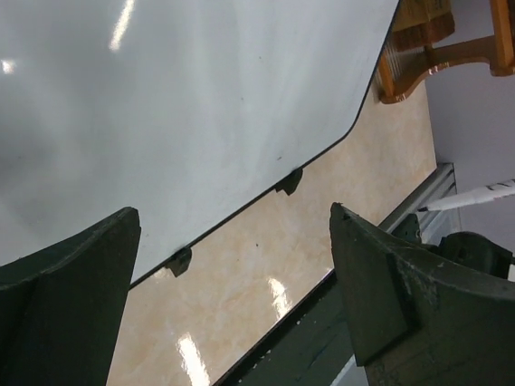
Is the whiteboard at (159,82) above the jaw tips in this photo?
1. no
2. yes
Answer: 2.
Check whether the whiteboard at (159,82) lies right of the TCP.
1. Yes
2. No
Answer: 2.
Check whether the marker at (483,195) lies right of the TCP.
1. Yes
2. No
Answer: 1.
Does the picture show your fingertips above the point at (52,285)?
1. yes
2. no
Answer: 1.
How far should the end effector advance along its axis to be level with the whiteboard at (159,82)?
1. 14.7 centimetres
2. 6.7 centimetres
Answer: 2.
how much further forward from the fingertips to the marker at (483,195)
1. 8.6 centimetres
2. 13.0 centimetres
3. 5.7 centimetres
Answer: 3.
